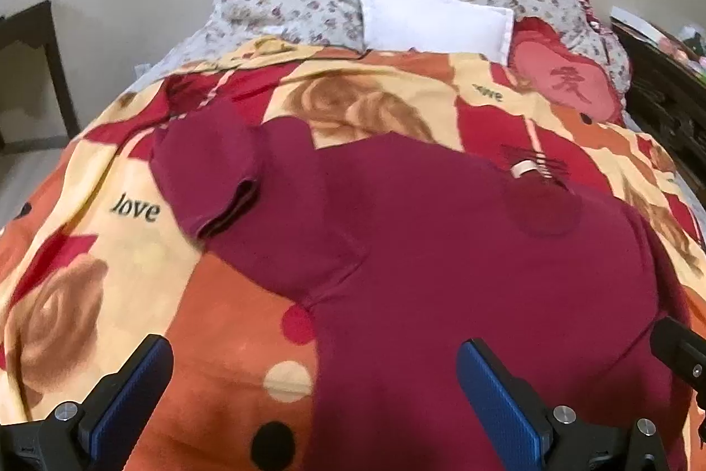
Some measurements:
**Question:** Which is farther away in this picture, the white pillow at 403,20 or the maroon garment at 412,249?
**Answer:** the white pillow

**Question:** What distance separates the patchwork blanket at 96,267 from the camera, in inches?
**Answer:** roughly 9.0 inches

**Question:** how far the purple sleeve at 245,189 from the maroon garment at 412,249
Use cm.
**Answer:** roughly 13.0 centimeters

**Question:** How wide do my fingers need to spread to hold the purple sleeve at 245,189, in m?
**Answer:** roughly 0.108 meters

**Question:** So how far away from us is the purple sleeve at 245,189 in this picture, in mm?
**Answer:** roughly 235 millimeters

